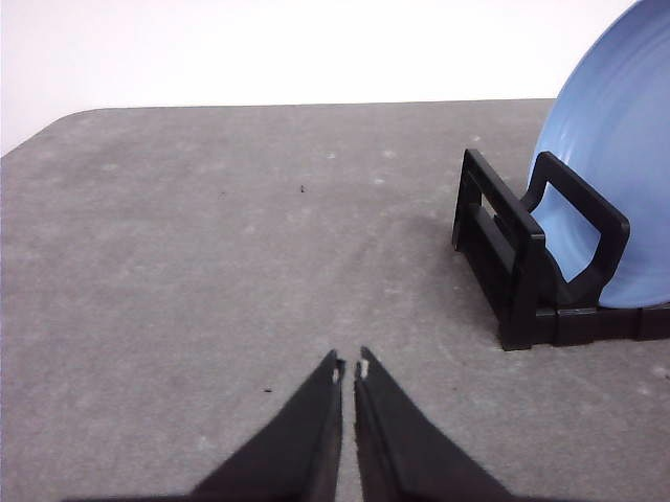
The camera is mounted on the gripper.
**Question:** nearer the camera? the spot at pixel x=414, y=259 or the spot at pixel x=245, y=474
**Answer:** spot at pixel x=245, y=474

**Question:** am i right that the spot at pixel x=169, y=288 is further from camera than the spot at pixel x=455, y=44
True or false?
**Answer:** false

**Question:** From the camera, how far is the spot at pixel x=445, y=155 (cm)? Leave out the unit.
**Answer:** 53.3

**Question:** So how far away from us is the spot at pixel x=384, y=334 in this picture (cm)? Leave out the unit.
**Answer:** 29.3

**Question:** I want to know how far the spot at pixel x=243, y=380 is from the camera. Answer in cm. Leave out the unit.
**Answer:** 26.2

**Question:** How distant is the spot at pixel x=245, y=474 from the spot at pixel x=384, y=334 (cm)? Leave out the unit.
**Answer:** 22.4

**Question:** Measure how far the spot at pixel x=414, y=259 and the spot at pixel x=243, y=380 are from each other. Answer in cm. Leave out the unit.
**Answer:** 15.9

